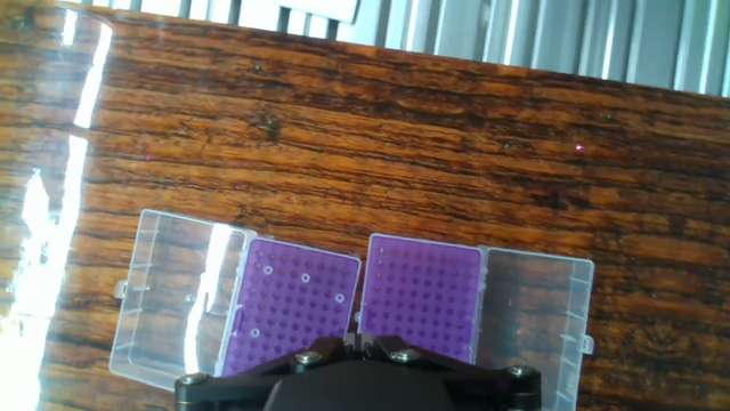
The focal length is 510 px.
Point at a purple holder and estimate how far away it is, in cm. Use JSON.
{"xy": [424, 281], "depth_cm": 36.9}
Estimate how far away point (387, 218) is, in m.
0.416
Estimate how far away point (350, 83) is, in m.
0.419
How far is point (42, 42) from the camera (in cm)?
41.8
